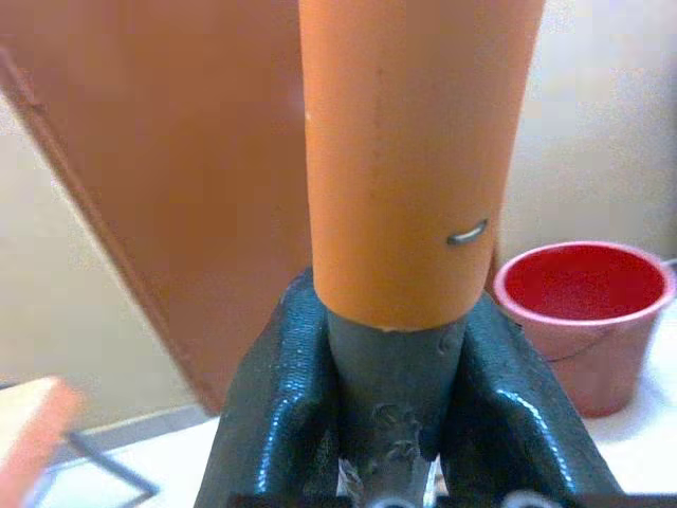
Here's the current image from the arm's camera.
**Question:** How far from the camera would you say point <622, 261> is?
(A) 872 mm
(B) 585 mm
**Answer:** A

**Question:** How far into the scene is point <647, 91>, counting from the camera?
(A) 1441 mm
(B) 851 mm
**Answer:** B

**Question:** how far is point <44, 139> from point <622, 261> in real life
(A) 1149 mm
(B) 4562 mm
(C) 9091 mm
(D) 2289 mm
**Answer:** A

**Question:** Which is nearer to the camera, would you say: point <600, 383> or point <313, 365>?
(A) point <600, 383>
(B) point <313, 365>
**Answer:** B

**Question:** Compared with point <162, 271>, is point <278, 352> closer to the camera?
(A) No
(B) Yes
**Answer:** B

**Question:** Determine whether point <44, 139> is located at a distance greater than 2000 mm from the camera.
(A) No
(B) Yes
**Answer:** A

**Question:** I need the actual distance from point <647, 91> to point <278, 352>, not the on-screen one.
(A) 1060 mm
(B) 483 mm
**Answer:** A

